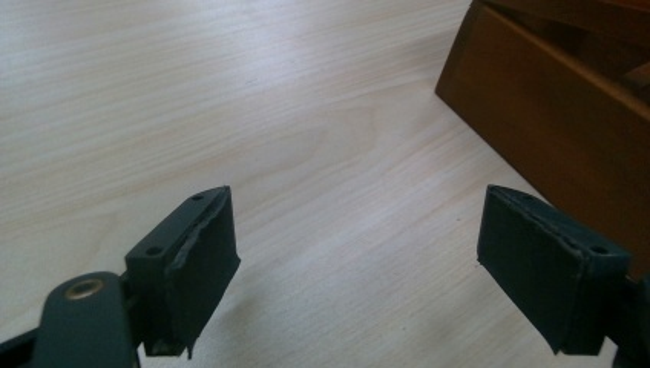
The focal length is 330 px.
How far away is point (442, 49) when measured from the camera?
0.21m

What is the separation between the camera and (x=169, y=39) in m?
0.20

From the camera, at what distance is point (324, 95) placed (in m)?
0.18

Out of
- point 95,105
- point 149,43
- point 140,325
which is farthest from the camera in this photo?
point 149,43

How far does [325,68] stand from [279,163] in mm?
72

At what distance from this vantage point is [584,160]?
0.414 ft

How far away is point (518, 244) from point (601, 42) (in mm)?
95

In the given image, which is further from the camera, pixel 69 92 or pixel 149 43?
pixel 149 43

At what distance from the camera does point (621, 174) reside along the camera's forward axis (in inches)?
4.59

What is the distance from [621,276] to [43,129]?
213mm

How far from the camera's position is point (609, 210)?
125 mm

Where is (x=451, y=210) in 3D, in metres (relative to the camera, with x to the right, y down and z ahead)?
(0.055, 0.011, 0.144)

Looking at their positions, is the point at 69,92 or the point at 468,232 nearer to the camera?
the point at 468,232

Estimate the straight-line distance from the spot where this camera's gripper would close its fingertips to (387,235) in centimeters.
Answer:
3.0

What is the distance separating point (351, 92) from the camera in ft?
0.59

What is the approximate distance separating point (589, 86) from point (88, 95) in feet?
0.72

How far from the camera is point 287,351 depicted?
0.11 meters

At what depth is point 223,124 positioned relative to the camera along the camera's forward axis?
0.16 metres

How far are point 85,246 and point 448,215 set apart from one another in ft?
0.48

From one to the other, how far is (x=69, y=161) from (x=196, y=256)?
117 millimetres

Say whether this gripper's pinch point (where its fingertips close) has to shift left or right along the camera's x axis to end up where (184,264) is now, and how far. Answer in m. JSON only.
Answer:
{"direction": "left", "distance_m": 0.038}

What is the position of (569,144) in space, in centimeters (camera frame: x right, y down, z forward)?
(9.5, -1.5, 12.9)

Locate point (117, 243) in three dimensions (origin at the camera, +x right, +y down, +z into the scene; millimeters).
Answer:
(-80, 23, 127)

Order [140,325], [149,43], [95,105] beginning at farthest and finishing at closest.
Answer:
[149,43] > [95,105] > [140,325]

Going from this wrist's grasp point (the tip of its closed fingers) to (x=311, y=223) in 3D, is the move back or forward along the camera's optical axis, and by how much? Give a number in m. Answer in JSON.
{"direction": "forward", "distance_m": 0.023}

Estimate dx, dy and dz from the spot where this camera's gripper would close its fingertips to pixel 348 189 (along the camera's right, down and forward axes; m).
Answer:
(0.001, -0.005, 0.033)
